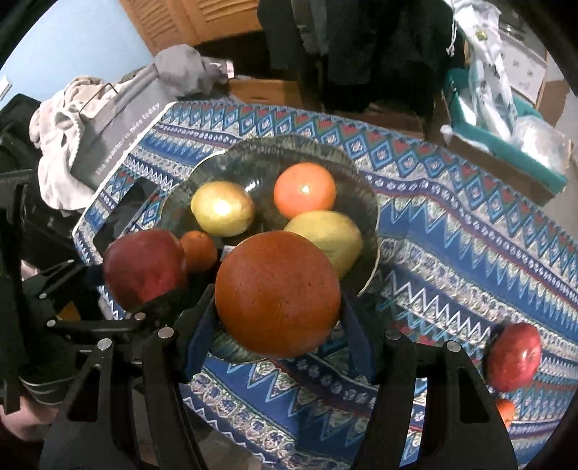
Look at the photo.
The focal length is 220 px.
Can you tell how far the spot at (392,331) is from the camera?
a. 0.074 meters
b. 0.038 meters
a

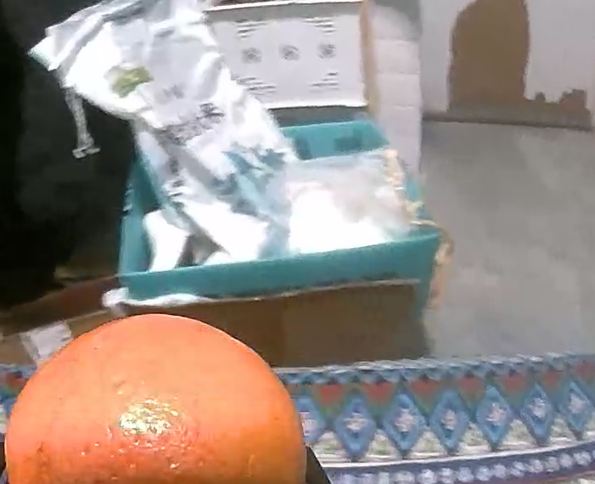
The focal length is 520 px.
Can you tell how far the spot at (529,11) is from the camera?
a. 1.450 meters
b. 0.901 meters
a

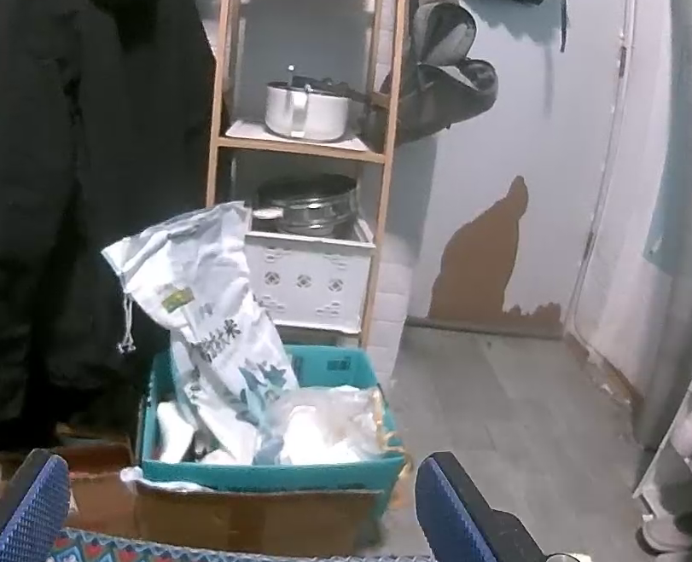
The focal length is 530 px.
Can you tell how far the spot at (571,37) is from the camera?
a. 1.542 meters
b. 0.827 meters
a

